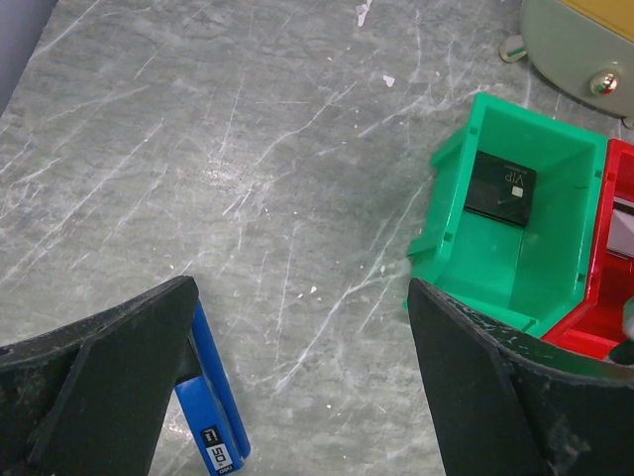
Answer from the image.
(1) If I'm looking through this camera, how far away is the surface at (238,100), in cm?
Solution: 37 cm, roughly.
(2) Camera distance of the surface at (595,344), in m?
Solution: It's about 0.33 m away.
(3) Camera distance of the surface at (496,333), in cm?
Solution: That's 9 cm.
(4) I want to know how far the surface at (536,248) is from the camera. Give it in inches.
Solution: Its depth is about 14 in.
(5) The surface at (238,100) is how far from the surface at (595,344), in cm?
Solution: Approximately 39 cm.
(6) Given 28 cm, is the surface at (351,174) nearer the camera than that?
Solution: no
